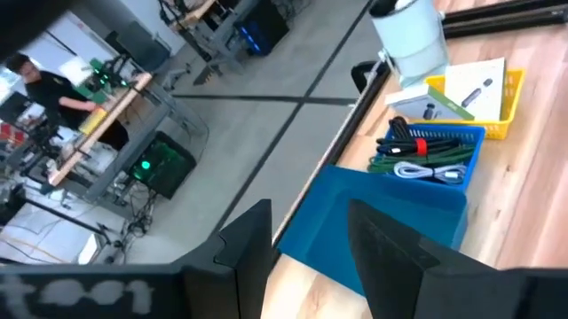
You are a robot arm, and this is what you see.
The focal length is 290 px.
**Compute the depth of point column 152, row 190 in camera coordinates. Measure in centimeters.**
approx. 312.5 centimeters

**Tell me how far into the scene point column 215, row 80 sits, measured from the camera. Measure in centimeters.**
approx. 410.9 centimeters

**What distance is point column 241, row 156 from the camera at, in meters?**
approx. 2.556 meters

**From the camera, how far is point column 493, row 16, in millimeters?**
approx. 620 millimeters

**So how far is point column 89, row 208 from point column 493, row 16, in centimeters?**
approx. 362.8 centimeters

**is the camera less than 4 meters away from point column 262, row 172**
yep

